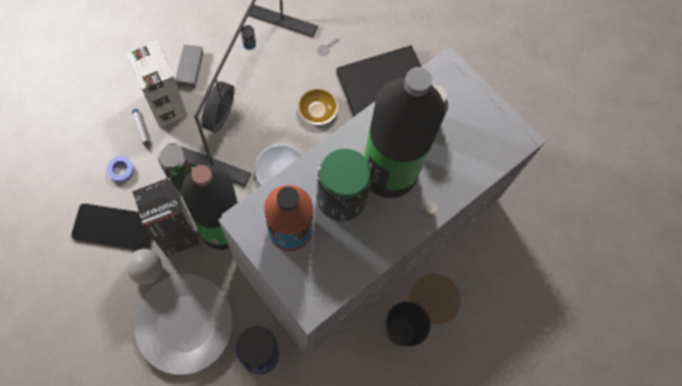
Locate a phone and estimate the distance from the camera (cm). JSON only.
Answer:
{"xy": [110, 227], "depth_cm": 137.2}

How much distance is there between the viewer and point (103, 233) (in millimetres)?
1368

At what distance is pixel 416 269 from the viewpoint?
1387mm

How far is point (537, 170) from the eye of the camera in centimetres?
146.5

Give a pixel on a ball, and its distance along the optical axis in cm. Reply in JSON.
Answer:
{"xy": [144, 266], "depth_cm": 129.4}

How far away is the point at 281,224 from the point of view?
96.3cm

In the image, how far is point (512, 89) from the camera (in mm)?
1520

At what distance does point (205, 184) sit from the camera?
110.6 cm

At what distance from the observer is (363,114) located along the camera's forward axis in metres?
1.151

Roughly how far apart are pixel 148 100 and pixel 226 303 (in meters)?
0.415

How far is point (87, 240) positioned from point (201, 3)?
1.925 ft

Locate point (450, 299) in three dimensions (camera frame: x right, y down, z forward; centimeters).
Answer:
(20.0, 19.6, 136.9)

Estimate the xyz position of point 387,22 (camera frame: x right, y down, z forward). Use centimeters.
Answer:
(10.1, -37.7, 156.0)

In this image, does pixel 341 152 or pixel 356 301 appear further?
pixel 356 301

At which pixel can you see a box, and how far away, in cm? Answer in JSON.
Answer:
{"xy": [157, 84], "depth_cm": 129.5}

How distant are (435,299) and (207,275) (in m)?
0.433

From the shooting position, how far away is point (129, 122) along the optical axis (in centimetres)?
145.4

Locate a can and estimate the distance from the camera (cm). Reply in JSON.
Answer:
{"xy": [174, 164], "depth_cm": 128.8}

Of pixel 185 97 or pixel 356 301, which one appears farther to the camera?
pixel 185 97

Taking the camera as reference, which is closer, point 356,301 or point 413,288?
point 356,301

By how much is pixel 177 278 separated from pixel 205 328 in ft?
0.351
